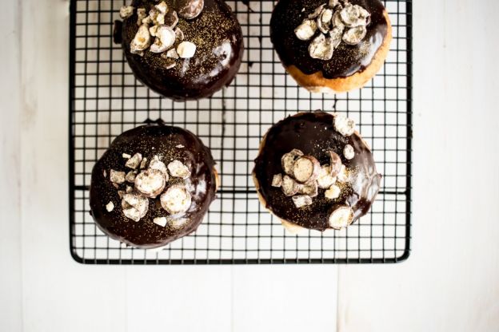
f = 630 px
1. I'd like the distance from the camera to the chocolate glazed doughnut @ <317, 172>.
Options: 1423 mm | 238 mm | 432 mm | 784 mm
432 mm
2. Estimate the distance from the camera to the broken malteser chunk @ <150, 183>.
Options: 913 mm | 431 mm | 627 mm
431 mm
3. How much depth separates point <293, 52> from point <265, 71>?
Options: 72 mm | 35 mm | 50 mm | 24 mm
72 mm
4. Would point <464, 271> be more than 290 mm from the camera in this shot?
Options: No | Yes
Yes
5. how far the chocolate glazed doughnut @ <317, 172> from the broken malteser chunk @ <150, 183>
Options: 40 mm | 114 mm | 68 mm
114 mm
